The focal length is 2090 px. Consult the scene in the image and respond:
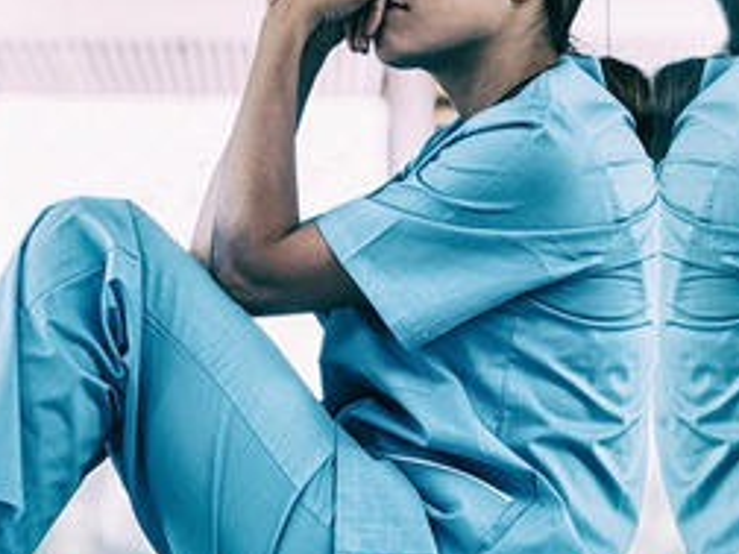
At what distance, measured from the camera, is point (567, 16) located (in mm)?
2388

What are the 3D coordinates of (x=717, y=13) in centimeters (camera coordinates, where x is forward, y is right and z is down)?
(230, 38, -29)

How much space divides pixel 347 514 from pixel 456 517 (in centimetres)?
11

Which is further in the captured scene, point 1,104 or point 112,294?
point 1,104

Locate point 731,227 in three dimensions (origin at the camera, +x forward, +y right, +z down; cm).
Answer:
(224, 39, -5)

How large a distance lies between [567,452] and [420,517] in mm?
186

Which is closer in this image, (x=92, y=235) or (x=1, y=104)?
(x=92, y=235)

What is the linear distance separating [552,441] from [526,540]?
0.39ft

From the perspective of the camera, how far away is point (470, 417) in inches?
83.5

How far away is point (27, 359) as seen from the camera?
207 cm

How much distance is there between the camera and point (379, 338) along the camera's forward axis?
7.16 feet

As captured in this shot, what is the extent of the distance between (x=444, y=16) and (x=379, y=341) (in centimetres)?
39

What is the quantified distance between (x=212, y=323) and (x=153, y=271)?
3.2 inches

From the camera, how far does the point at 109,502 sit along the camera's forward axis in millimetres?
10981

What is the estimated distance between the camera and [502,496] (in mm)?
2109

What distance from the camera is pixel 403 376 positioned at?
2157mm

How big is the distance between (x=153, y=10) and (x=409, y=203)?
26.7 ft

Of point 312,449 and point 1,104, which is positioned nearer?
point 312,449

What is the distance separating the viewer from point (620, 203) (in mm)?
2229

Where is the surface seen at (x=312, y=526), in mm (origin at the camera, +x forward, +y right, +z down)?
(2071, -57, 247)

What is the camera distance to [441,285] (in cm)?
212
